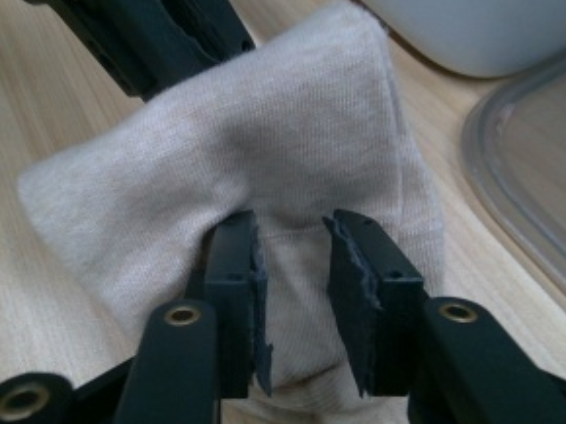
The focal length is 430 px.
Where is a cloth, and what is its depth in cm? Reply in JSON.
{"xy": [274, 137], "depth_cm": 8.7}
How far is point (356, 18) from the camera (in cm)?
8.5
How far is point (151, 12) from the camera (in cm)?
8.7
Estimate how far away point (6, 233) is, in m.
0.127
